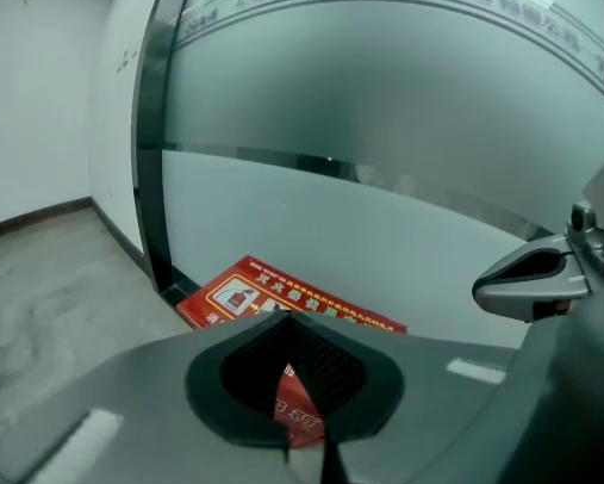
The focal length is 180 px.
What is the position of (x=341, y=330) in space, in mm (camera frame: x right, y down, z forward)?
(19, 43, 83)

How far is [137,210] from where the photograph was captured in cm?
64.9

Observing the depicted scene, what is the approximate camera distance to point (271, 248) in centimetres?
51.4

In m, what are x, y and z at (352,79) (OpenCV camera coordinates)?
(0.111, -0.328, 0.279)

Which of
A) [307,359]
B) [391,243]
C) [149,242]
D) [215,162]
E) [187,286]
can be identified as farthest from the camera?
[187,286]

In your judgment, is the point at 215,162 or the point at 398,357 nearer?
the point at 398,357

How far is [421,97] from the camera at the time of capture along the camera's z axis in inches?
9.71

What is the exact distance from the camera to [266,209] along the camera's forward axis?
473 millimetres

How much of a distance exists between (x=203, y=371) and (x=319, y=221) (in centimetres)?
39.4

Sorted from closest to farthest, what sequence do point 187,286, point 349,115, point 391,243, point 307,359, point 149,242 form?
point 307,359 < point 349,115 < point 391,243 < point 149,242 < point 187,286

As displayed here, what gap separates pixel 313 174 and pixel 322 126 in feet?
0.352

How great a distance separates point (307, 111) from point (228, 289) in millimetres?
406

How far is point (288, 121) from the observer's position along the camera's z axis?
1.189 ft

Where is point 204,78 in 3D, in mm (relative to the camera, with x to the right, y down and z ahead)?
(-311, -530, 393)

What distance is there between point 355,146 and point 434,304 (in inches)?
15.80

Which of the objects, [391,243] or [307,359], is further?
[391,243]

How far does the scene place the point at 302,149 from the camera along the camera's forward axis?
0.377m

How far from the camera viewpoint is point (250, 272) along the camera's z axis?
1.171 feet

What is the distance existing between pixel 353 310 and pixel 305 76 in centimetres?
50.0

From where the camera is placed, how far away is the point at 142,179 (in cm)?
58.3

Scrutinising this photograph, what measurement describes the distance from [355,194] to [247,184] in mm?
293

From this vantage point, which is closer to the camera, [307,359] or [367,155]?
[307,359]

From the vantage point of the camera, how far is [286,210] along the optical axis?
449 mm
